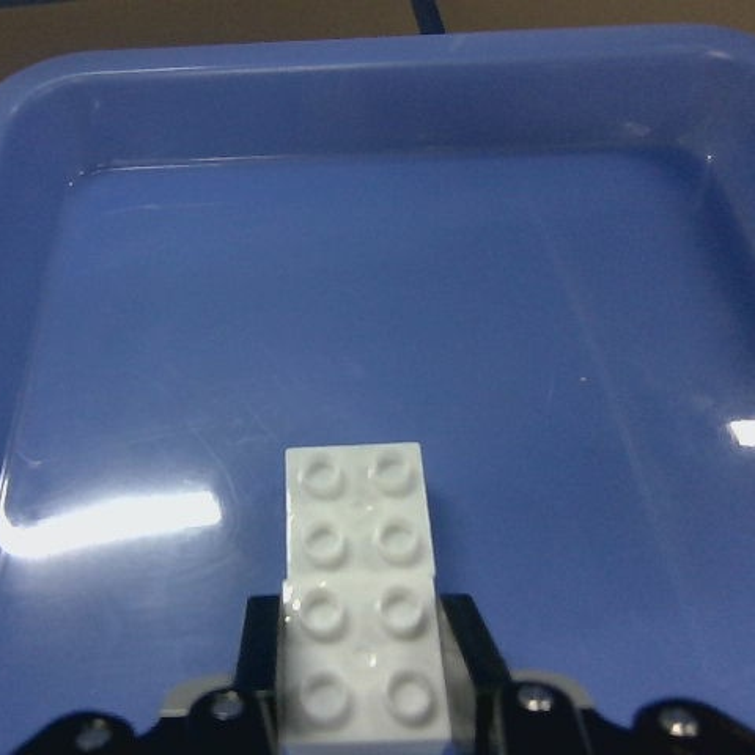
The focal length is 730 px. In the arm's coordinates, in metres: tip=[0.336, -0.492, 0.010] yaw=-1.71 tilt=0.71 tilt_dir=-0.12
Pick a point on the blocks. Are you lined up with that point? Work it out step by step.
Blocks: at (364, 551)
Spot straight below the gripper: (359, 640)
Offset right in the image ~ 0.002 m
Offset up in the image ~ 0.016 m
Image right, in the arm's axes = (cos(yaw), sin(yaw)) = (cos(-1.71), sin(-1.71)) = (-0.139, -0.990)
Image up, in the arm's axes = (-sin(yaw), cos(yaw)) = (0.990, -0.139)
Move = offset right * image right + offset up * image up = 0.002 * (-0.139, -0.990) + 0.016 * (0.990, -0.139) = (0.016, -0.004) m
Goal = tip + move = (0.336, -0.492) + (0.016, -0.004) = (0.352, -0.496) m
Distance to move = sqrt(0.016**2 + (-0.004)**2) = 0.016 m
Lined up (within 0.02 m)? 0.016 < 0.02, so yes
